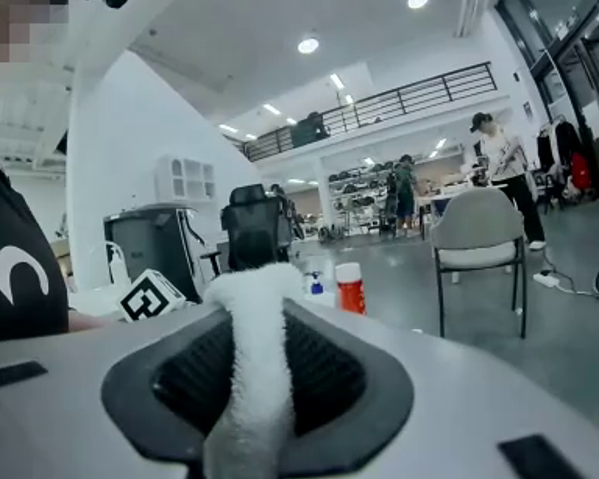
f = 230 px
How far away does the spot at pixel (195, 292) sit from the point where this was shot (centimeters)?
Approx. 180 cm.
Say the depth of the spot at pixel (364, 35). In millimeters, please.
Approx. 4888 mm.
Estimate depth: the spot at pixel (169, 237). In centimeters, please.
Approx. 162 cm.
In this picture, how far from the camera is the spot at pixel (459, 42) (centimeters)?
Approx. 437 cm.
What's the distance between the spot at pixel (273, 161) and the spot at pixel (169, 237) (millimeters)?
Approx. 5721 mm.
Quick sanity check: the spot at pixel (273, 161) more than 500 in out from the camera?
Nope.
